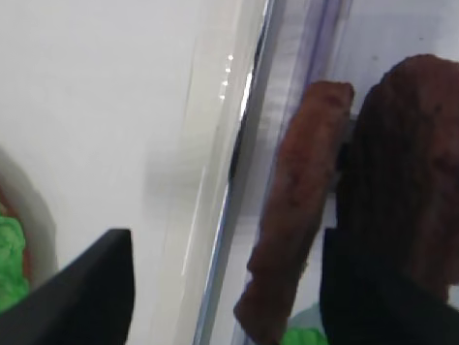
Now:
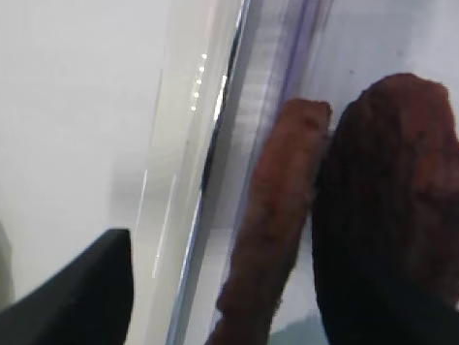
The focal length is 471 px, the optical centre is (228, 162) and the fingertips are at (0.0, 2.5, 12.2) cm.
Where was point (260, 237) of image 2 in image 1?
[287, 204]
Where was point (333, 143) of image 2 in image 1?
[357, 125]
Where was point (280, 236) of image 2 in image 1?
[305, 202]
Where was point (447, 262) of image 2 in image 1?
out of view
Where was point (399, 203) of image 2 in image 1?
[418, 173]
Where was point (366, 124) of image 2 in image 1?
[388, 104]
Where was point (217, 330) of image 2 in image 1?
[248, 291]
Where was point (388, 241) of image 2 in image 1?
[408, 210]
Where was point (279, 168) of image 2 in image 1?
[303, 141]
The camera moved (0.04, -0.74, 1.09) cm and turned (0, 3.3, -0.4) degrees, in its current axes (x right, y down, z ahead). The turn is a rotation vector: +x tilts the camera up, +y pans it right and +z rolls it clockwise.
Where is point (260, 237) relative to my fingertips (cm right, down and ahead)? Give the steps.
Match in image 1: (287, 204)
Lens distortion: small
Corrected for the turn = (287, 204) rotated by (0, -3.3, 0.4) degrees = (259, 204)
Disparity in y = 204 - 237 = -33 px
Pixels from centre = 204 - 162 = 42 px
Depth = (focal length * move down - pixels from centre * move ahead) / disparity = (471 * (-0.74) - 42 * 1.09) / (-33) = (-348.54 - 45.78) / (-33) = -394.32 / (-33) = 11.9 cm
Right of the camera = (x - centre x) * depth / focal length = (260 - 228) * 11.9 / 471 = 0.8 cm
Down from the camera = (y - centre y) * depth / focal length = (237 - 162) * 11.9 / 471 = 1.9 cm
From the fingertips = (right, down, depth) - fingertips = (0.8, 1.9, 11.9) - (0.0, 2.5, 12.2) = (0.8, -0.6, -0.3) cm
If I closed now, would that point be between the fingertips? yes
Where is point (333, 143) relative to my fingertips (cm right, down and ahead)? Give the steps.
Match in image 1: (357, 125)
Lens distortion: small
Corrected for the turn = (357, 125) rotated by (0, -3.3, 0.4) degrees = (329, 126)
Disparity in y = 126 - 143 = -17 px
Pixels from centre = 126 - 162 = -36 px
Depth = (focal length * move down - pixels from centre * move ahead) / disparity = (471 * (-0.74) - (-36) * 1.09) / (-17) = (-348.54 - (-39.24)) / (-17) = -309.3 / (-17) = 18.2 cm
Right of the camera = (x - centre x) * depth / focal length = (333 - 228) * 18.2 / 471 = 4.1 cm
Down from the camera = (y - centre y) * depth / focal length = (143 - 162) * 18.2 / 471 = -0.7 cm
From the fingertips = (right, down, depth) - fingertips = (4.1, -0.7, 18.2) - (0.0, 2.5, 12.2) = (4.1, -3.2, 6.0) cm
If I closed now, would that point be between the fingertips? no
